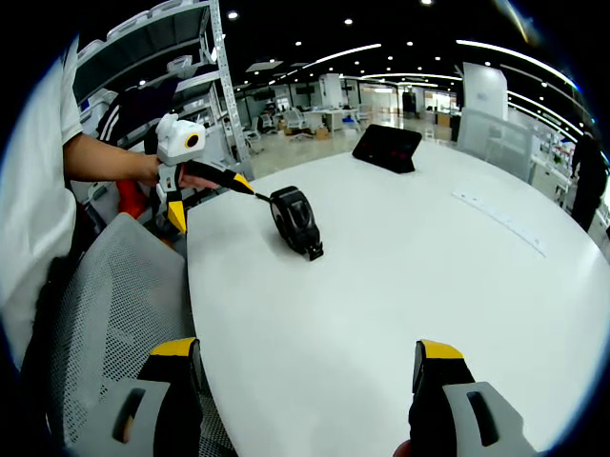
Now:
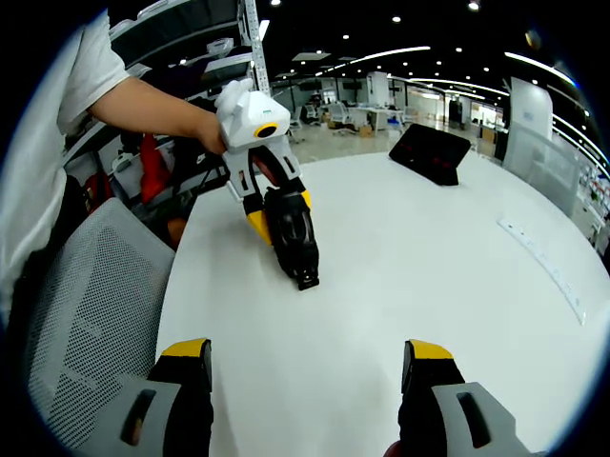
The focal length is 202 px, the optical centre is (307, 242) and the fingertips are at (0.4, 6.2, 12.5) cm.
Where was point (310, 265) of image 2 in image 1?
[315, 241]
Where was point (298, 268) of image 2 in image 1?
[306, 244]
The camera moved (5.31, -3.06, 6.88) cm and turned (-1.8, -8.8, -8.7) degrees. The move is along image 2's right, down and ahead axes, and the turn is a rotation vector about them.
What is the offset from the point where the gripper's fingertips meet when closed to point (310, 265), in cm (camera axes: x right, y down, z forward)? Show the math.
Match in image 1: (315, 241)
Lens distortion: small
Corrected for the turn = (315, 241) rotated by (1.8, 8.8, 8.7) degrees = (347, 238)
Shift in x = 347 - 310 = 37 px
Pixels from centre = 347 - 307 = 40 px
Depth = (focal length * move right - pixels from centre * move ahead) / shift = (202 * 5.31 - 40 * 6.88) / 37 = (1072.62 - 275.2) / 37 = 797.42 / 37 = 21.6 cm
Right of the camera = (x - centre x) * depth / focal length = (310 - 307) * 21.6 / 202 = 0.3 cm
Down from the camera = (y - centre y) * depth / focal length = (265 - 242) * 21.6 / 202 = 2.5 cm
Offset = (right, down, depth) - fingertips = (0.3, 2.5, 21.6) - (0.4, 6.2, 12.5) = (-0.1, -3.7, 9.1) cm
Between the fingers? no
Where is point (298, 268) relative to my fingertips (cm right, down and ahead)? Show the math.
Match in image 1: (306, 244)
Lens distortion: small
Corrected for the turn = (306, 244) rotated by (1.8, 8.8, 8.7) degrees = (337, 240)
Shift in x = 337 - 298 = 39 px
Pixels from centre = 337 - 307 = 30 px
Depth = (focal length * move right - pixels from centre * move ahead) / shift = (202 * 5.31 - 30 * 6.88) / 39 = (1072.62 - 206.4) / 39 = 866.22 / 39 = 22.2 cm
Right of the camera = (x - centre x) * depth / focal length = (298 - 307) * 22.2 / 202 = -1.0 cm
Down from the camera = (y - centre y) * depth / focal length = (268 - 242) * 22.2 / 202 = 2.9 cm
Offset = (right, down, depth) - fingertips = (-1.0, 2.9, 22.2) - (0.4, 6.2, 12.5) = (-1.4, -3.3, 9.7) cm
Between the fingers? no
